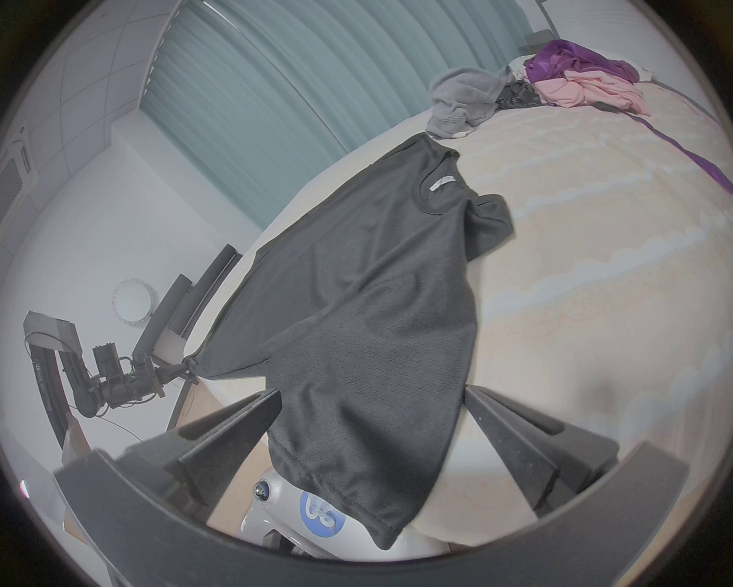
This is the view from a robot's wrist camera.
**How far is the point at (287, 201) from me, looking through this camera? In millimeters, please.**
Approximately 1982 mm.

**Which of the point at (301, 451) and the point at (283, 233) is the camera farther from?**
The point at (283, 233).

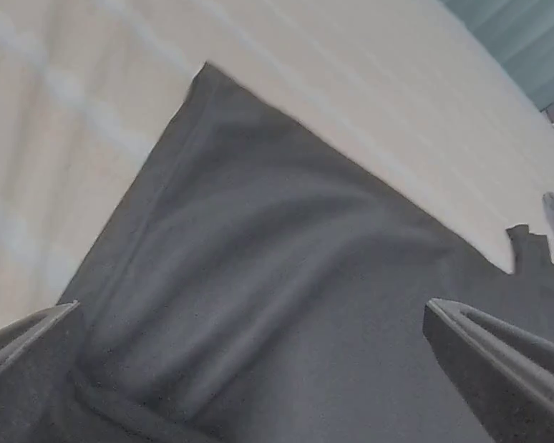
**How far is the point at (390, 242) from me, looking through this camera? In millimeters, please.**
Approximately 268 mm.

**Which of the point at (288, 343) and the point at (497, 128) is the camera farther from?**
The point at (497, 128).

